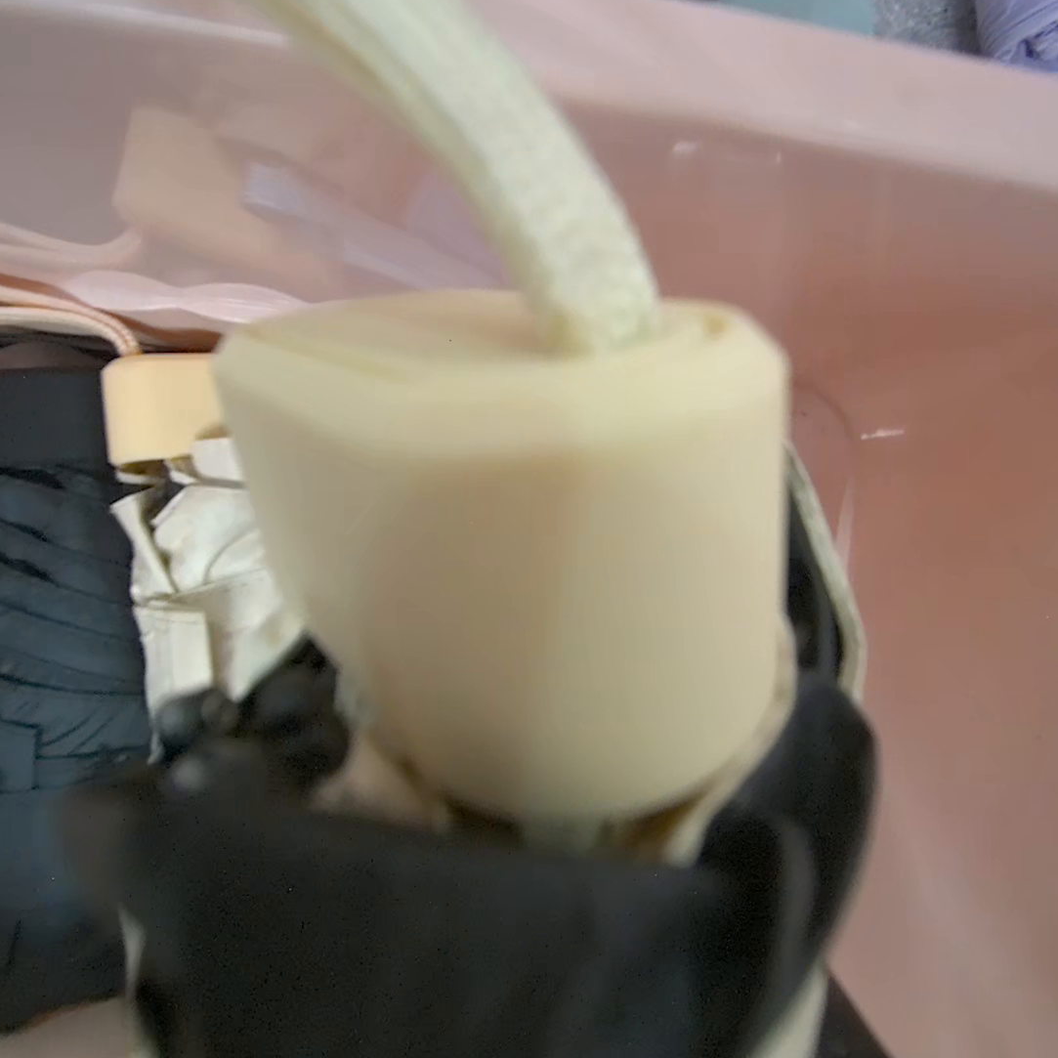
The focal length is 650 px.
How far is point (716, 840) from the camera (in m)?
0.065
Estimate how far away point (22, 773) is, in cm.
15.4
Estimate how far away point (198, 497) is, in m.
0.148
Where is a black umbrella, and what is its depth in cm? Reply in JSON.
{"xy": [11, 653], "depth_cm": 15.1}
